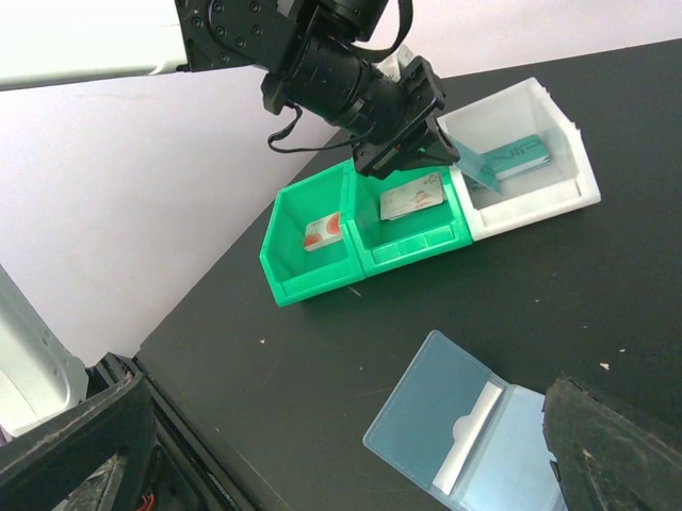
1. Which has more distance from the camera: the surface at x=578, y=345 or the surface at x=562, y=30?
surface at x=562, y=30
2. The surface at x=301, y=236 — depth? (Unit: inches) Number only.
24.0
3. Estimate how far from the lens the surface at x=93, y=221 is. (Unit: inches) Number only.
25.9
